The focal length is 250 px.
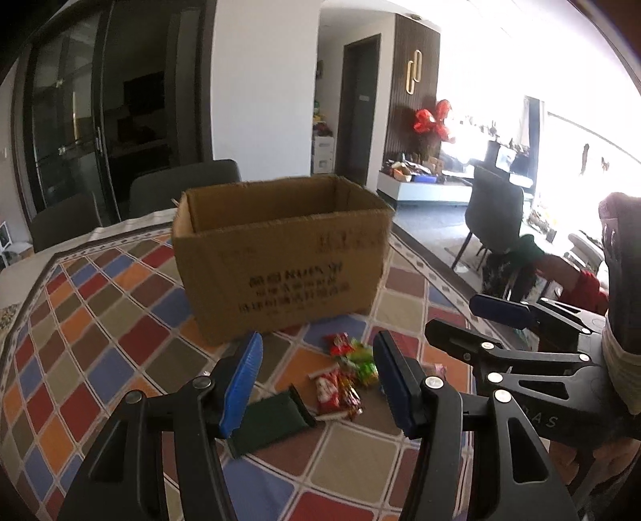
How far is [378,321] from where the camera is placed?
13.00 inches

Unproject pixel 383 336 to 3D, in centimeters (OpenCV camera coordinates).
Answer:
(2.8, 2.8, 10.1)

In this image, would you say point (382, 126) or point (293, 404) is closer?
point (293, 404)

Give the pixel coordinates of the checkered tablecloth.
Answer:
(100, 320)

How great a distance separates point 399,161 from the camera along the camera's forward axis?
2.36 metres

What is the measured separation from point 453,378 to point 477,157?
12.192 ft

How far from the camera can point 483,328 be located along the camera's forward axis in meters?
0.32

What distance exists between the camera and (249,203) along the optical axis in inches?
13.14

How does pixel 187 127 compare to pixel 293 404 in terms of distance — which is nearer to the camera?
pixel 293 404

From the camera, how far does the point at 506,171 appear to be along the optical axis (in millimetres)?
2606

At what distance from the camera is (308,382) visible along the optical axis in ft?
0.83

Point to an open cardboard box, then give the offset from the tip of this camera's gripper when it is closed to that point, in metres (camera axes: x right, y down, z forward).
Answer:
(280,256), offset (-0.035, -0.050, 0.104)

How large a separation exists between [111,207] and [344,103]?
3150 millimetres

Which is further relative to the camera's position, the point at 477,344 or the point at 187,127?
the point at 187,127

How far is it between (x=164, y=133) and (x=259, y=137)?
2.23 m

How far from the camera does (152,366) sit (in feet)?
0.79

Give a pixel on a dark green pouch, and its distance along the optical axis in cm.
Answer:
[272,420], 20.5 cm

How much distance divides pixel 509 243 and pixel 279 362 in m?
1.37

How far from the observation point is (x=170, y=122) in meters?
1.16

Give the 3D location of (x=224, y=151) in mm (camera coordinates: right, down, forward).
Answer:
(-527, -693, 1215)

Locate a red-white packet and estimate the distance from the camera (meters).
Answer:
(329, 391), 0.225 meters
